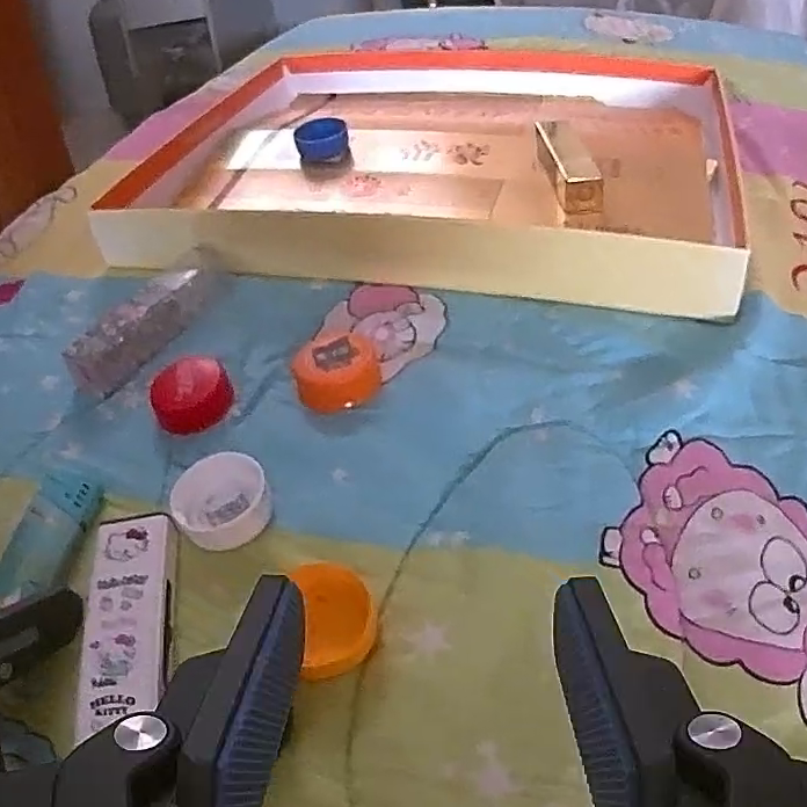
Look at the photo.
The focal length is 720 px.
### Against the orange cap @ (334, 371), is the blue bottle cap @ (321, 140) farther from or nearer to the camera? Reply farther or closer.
Farther.

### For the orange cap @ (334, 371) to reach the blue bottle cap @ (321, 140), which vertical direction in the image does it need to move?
Up.

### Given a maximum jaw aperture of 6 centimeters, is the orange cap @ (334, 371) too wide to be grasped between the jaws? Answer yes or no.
No.

